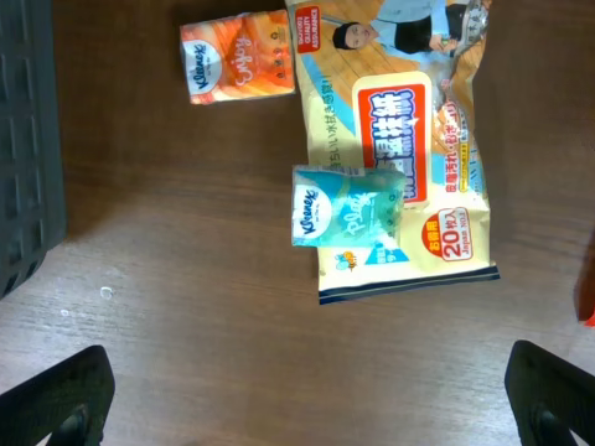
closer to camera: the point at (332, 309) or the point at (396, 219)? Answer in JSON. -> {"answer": "point at (396, 219)"}
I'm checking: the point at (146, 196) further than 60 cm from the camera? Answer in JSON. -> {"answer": false}
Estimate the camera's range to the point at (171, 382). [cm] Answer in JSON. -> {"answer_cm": 38.4}
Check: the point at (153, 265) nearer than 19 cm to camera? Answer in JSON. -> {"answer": false}
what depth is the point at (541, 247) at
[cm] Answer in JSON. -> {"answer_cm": 31.2}
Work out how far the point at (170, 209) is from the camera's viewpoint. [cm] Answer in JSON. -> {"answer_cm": 33.7}
